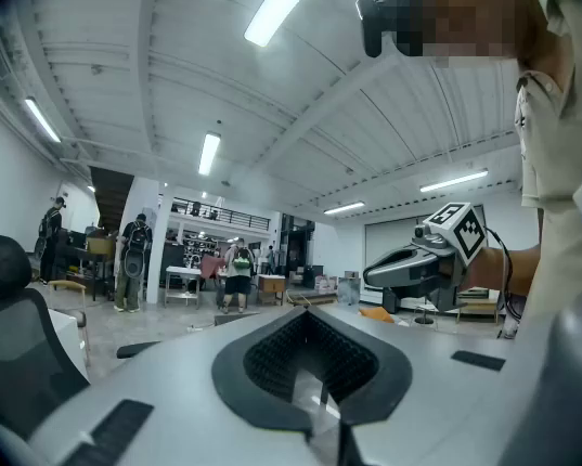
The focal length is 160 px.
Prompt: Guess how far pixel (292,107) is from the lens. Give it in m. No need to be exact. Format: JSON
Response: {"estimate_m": 1.6}

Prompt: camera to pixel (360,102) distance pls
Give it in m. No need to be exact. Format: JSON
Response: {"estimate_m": 1.4}

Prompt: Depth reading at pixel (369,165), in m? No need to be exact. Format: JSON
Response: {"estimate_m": 2.5}

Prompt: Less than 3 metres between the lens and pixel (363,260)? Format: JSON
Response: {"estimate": false}

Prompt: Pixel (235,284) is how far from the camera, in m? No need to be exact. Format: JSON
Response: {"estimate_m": 3.3}

